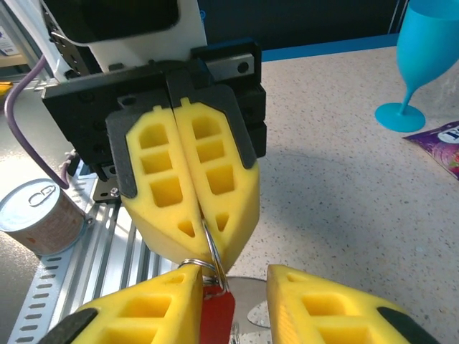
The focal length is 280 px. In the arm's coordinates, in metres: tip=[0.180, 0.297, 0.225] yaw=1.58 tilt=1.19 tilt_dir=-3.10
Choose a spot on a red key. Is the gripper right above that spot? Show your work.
Red key: pixel (216, 318)
Spot straight below the gripper: (234, 279)
Error right in the picture ≈ -0.007 m
Error up in the picture ≈ -0.008 m
Picture right, in the arm's axes = (cos(yaw), sin(yaw)) = (cos(1.58), sin(1.58)) = (-0.009, 1.000)
Picture up, in the arm's axes = (-sin(yaw), cos(yaw)) = (-1.000, -0.009)
Move = error right × picture right + error up × picture up = -0.007 × (-0.009, 1.000) + (-0.008) × (-1.000, -0.009) = (0.008, -0.007) m
Target = tip + move = (0.180, 0.297) + (0.008, -0.007) = (0.188, 0.290) m
Length of the move = √(0.008² + (-0.007)²) = 0.011 m
Lined up (within 0.02 m)? 0.011 < 0.02, so yes
